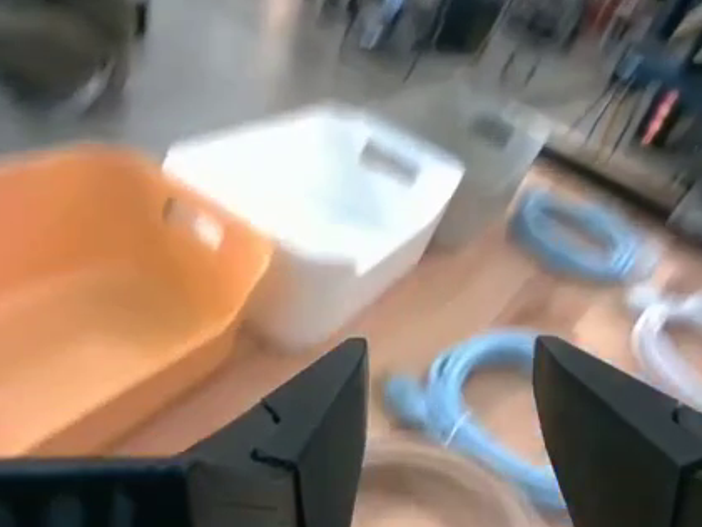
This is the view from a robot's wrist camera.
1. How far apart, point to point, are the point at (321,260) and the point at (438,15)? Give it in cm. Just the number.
360.4
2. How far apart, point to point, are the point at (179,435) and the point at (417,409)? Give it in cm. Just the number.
11.7
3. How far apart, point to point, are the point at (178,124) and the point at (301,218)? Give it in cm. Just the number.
188.7
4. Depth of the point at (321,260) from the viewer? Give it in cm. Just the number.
29.0
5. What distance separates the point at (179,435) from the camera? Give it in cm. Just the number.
25.3
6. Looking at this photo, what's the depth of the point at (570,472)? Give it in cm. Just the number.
8.4
